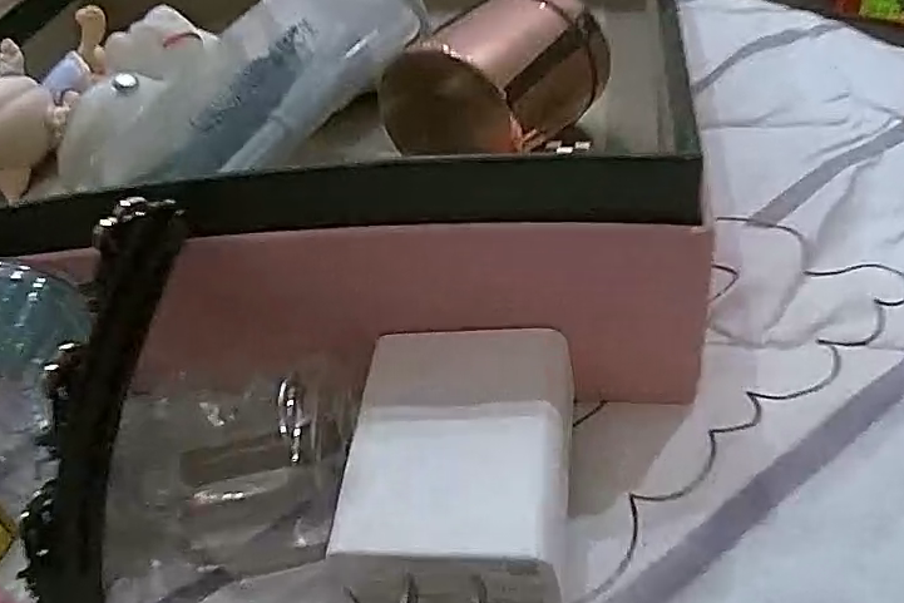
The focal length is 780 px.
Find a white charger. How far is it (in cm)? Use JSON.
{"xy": [457, 484], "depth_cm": 13.0}
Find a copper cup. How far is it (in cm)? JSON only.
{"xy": [519, 65], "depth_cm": 18.6}
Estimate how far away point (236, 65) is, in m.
0.17
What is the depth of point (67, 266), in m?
0.14
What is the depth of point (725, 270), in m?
0.18
